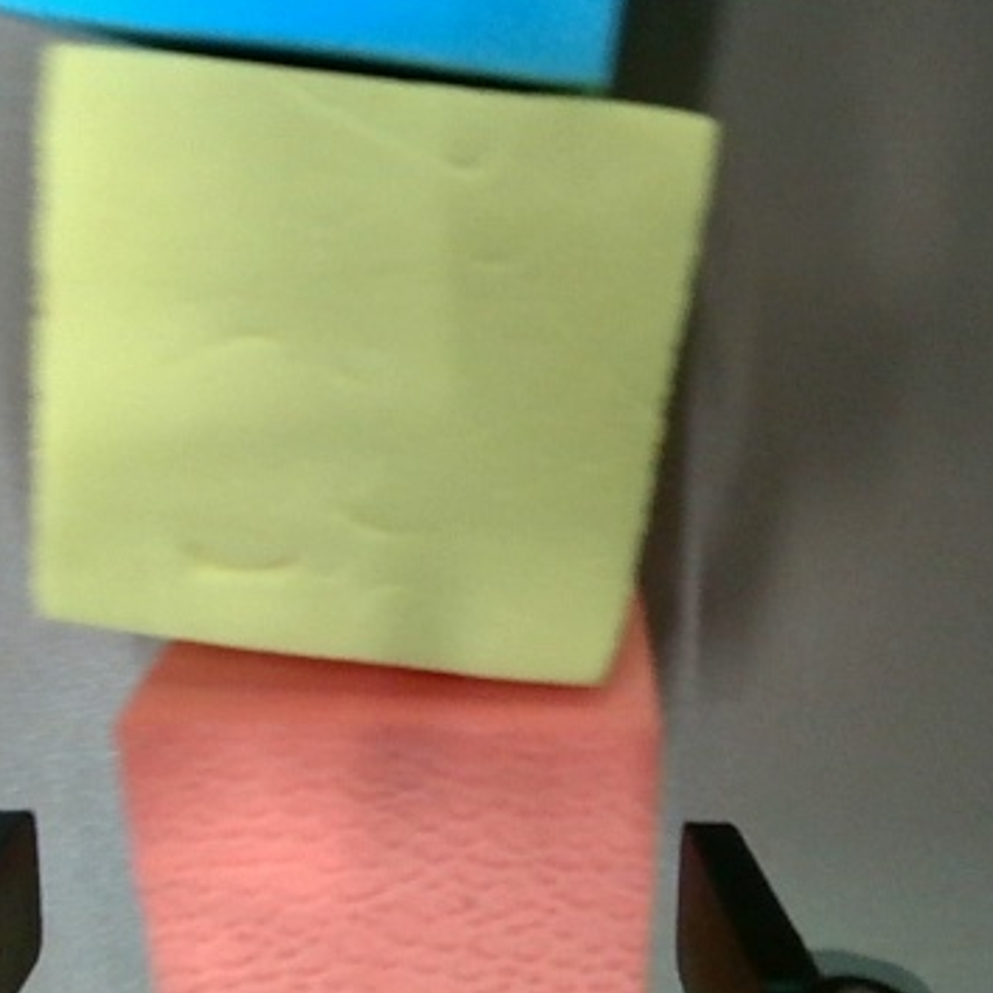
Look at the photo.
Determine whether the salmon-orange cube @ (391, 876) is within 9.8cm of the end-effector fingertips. yep
